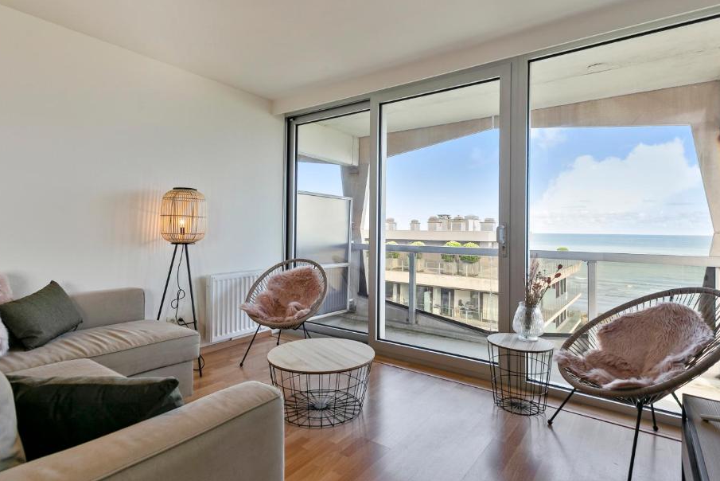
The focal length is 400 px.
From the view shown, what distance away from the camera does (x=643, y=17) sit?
2340 millimetres

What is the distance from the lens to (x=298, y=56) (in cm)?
316

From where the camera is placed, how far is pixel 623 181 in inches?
100

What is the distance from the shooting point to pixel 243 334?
3.91 meters

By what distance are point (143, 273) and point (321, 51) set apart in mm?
2266

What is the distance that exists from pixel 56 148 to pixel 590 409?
390cm

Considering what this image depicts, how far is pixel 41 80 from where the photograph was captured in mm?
2644

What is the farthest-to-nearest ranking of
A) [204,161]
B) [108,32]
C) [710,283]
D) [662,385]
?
[204,161] > [108,32] > [710,283] > [662,385]

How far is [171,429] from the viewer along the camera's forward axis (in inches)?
37.3

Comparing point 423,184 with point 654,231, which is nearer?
point 654,231

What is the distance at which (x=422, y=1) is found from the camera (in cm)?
237

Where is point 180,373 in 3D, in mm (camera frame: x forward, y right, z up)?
(2591, -1154, -853)

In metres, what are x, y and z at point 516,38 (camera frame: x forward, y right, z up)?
(2.77, 1.09, 1.40)

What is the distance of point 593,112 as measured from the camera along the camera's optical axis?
264 cm

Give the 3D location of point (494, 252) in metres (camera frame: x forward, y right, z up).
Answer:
(3.02, 1.01, -0.08)

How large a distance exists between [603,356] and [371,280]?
1913mm

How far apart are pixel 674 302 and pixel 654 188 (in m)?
0.70

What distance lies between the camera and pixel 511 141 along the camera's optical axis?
287 cm

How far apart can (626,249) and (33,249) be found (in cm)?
384

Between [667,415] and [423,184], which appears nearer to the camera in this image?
[667,415]

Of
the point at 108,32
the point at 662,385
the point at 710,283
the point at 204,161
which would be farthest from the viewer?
the point at 204,161

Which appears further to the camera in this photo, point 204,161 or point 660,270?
point 204,161

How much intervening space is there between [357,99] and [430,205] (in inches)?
49.3
